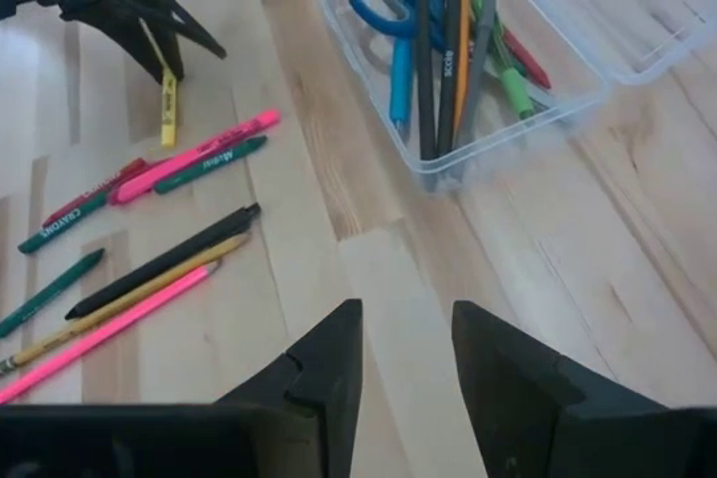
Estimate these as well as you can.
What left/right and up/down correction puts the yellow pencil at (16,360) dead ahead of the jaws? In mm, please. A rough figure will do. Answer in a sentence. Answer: Jog 236 mm to the left and 110 mm down.
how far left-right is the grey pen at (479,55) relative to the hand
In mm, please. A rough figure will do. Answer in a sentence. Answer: I'd say 62 mm to the right.
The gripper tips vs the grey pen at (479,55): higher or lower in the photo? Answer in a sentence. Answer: In the photo, the gripper tips appear lower than the grey pen at (479,55).
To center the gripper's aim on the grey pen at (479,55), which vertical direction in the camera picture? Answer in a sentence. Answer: Shift up, then it points at the grey pen at (479,55).
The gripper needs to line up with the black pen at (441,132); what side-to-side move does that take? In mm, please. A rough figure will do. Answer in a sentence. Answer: I'd say 35 mm to the right.
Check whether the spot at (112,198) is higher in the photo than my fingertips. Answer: Yes.
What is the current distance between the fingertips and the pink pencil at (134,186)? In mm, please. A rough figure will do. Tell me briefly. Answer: approx 275 mm
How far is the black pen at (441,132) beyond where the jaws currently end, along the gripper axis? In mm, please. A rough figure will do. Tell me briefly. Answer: Roughly 182 mm.
